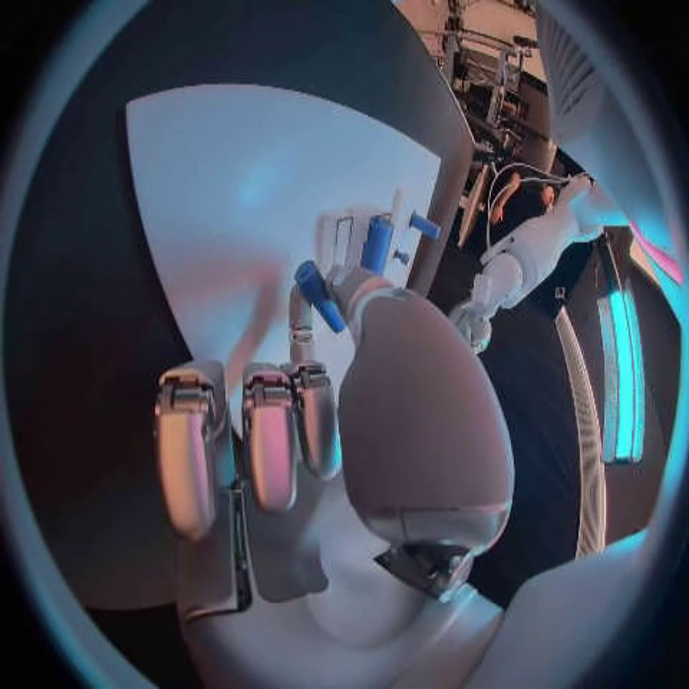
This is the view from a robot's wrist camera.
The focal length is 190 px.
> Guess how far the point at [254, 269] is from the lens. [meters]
0.110
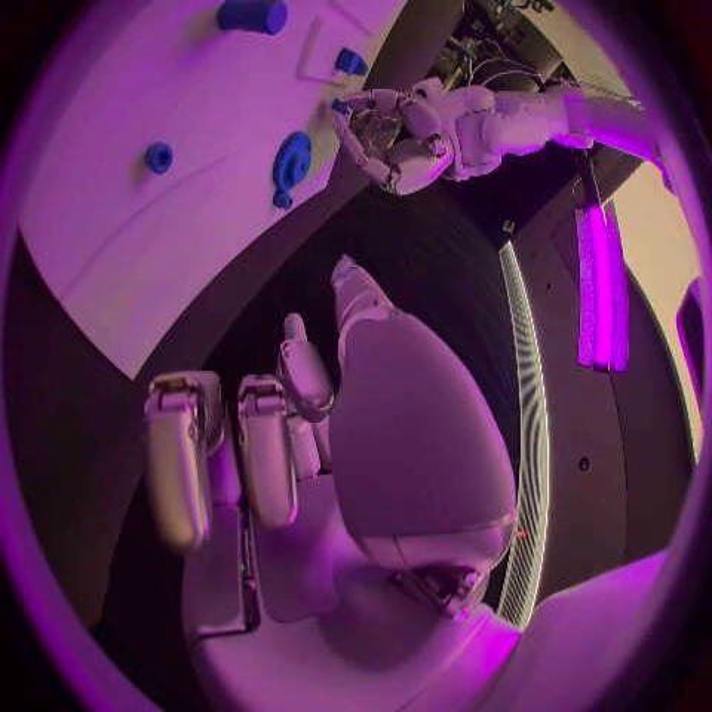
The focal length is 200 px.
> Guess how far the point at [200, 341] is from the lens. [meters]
0.236
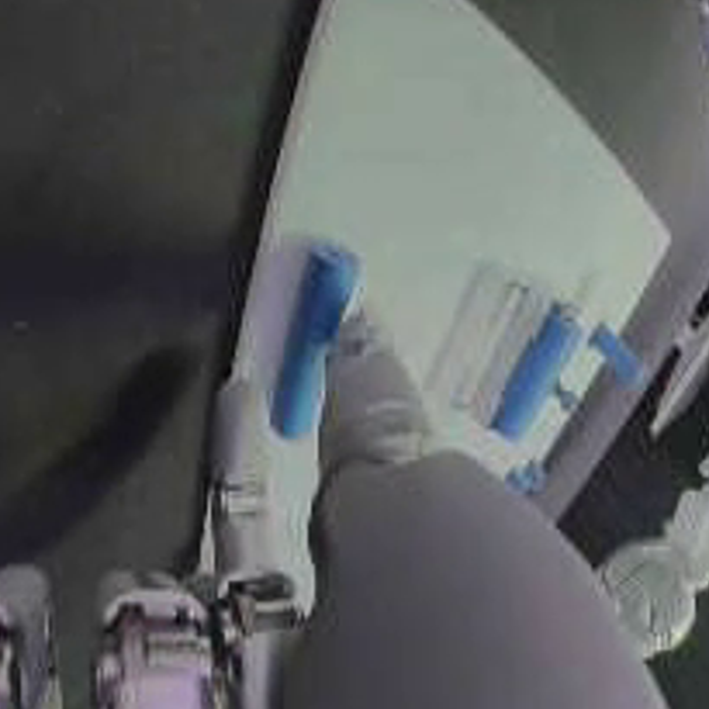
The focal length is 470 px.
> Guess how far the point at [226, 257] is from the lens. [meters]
0.124
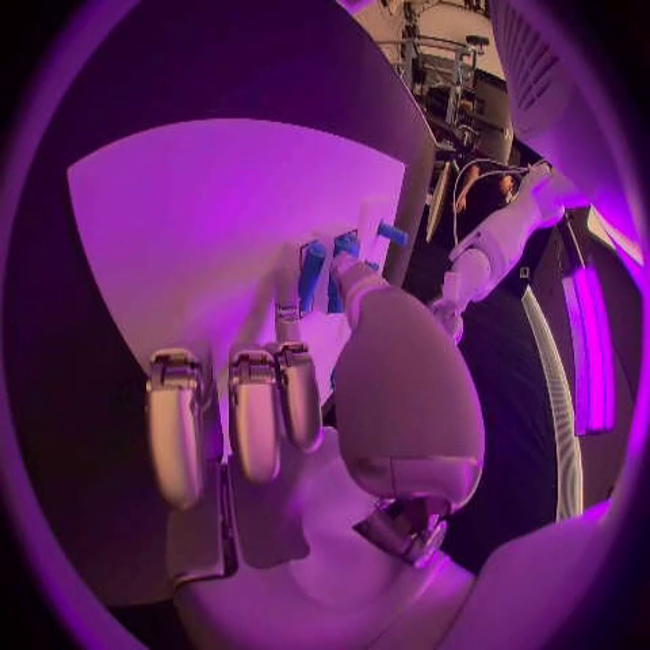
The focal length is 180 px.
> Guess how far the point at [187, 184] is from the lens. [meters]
0.060
